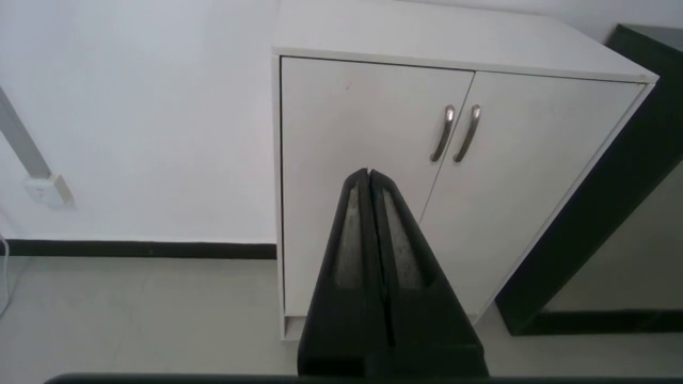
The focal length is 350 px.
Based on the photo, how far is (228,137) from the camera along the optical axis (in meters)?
0.741

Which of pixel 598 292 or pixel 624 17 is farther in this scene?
pixel 598 292

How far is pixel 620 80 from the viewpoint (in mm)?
436

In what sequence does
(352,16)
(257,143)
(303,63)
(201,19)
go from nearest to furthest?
(303,63) → (352,16) → (201,19) → (257,143)

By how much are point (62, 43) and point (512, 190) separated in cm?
79.4

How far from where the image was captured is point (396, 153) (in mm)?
473

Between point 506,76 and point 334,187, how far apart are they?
0.259 metres

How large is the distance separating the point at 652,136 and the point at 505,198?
268 millimetres

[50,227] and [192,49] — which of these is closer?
[192,49]

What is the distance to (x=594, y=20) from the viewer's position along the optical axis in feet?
2.097

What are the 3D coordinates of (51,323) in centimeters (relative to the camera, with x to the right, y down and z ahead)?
(-69.7, 30.9, 83.3)

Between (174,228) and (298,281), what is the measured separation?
1.479 ft

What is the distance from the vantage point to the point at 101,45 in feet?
1.990

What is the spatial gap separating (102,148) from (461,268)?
787 millimetres

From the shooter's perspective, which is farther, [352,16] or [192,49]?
[192,49]

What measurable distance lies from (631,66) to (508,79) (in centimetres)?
18.4

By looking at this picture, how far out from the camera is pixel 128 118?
0.702 m

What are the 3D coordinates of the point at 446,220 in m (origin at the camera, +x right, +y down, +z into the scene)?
(0.174, 0.042, 0.582)

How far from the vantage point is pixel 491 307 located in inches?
38.63

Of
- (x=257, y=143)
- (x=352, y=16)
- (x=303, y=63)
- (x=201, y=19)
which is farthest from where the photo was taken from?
(x=257, y=143)

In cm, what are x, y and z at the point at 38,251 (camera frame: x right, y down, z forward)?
(-81.9, 15.2, 93.7)

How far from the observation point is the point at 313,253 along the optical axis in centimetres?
60.4

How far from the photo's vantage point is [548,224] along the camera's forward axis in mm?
609
